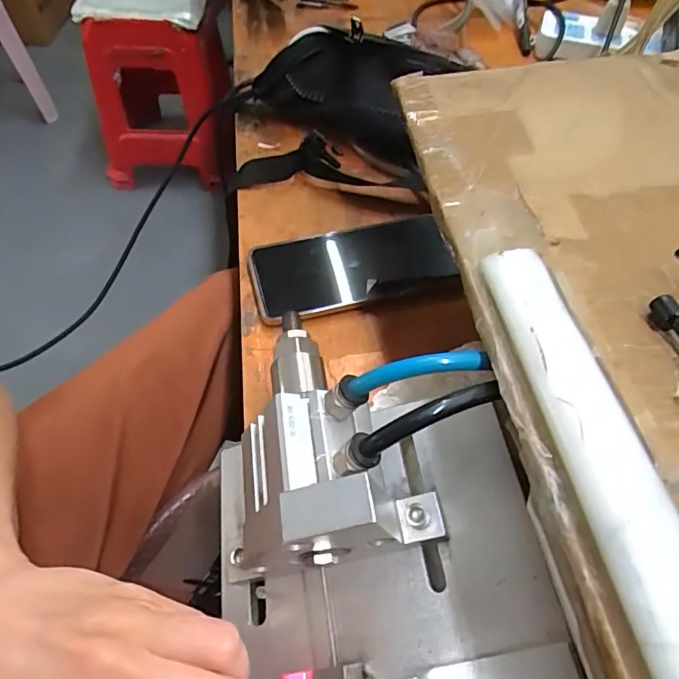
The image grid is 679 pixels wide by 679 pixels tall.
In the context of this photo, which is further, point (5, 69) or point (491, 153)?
point (5, 69)

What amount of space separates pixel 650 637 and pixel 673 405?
0.276 feet

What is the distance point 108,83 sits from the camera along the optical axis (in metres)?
1.317

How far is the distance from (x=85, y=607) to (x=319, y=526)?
0.309 ft

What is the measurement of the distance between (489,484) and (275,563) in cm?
11.4

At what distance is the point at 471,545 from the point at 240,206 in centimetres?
33.4

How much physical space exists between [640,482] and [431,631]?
122 millimetres

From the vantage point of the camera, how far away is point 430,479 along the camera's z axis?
26.0 centimetres

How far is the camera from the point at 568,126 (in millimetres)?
286

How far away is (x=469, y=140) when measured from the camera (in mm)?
285

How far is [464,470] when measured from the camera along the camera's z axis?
0.257 metres

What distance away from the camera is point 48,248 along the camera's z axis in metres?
2.055

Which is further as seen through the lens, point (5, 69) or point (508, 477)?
point (5, 69)

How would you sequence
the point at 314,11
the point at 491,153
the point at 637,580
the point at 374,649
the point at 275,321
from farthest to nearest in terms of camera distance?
the point at 314,11 → the point at 275,321 → the point at 491,153 → the point at 374,649 → the point at 637,580

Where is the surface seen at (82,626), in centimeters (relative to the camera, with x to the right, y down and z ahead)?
(-9.3, 10.4, 18.7)

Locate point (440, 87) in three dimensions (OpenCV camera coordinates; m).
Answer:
(0.065, -0.162, 0.320)

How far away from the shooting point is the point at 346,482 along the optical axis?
0.664ft

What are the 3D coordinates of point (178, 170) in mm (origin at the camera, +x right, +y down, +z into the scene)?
(-502, -526, 1552)

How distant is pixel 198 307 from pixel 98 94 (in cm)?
120.3

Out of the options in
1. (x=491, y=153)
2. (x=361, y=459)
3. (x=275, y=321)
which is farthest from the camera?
(x=275, y=321)

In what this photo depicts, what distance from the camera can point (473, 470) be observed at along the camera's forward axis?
0.839 ft

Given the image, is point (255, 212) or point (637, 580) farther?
point (255, 212)

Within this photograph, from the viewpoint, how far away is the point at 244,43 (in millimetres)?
599
